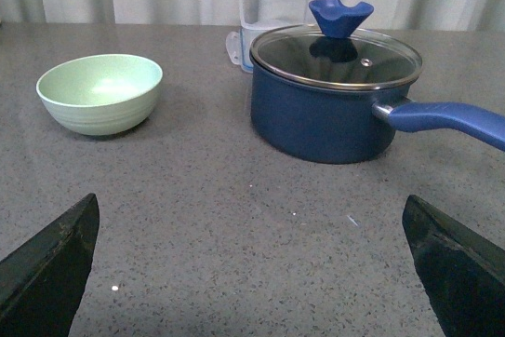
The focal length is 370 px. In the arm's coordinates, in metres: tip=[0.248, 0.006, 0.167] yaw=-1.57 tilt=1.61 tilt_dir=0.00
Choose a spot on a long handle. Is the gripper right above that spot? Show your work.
Long handle: at (405, 115)
Where the gripper would land: below the picture
Offset right in the picture ≈ 0.144 m
Offset up in the picture ≈ 0.188 m
Picture right, in the arm's axes = (cos(yaw), sin(yaw)) = (cos(-1.57), sin(-1.57)) = (0.001, -1.000)
Picture up, in the arm's axes = (-sin(yaw), cos(yaw)) = (1.000, 0.001)
Move = offset right · picture right + offset up · picture up = 0.144 · (0.001, -1.000) + 0.188 · (1.000, 0.001) = (0.188, -0.144) m
Target = tip + move = (0.248, 0.006) + (0.188, -0.144) = (0.436, -0.138) m
Length of the move = √(0.188² + (-0.144)²) = 0.237 m
Lined up (within 0.02 m)? 0.237 ≥ 0.02, so no
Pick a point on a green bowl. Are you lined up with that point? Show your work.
Green bowl: at (98, 95)
Where the gripper would land: below the picture
Offset right in the picture ≈ -0.159 m
Offset up in the picture ≈ 0.347 m
Picture right, in the arm's axes = (cos(yaw), sin(yaw)) = (cos(-1.57), sin(-1.57)) = (0.001, -1.000)
Picture up, in the arm's axes = (-sin(yaw), cos(yaw)) = (1.000, 0.001)
Move = offset right · picture right + offset up · picture up = -0.159 · (0.001, -1.000) + 0.347 · (1.000, 0.001) = (0.347, 0.159) m
Target = tip + move = (0.248, 0.006) + (0.347, 0.159) = (0.595, 0.165) m
Length of the move = √(0.347² + 0.159²) = 0.382 m
Lined up (within 0.02 m)? 0.382 ≥ 0.02, so no
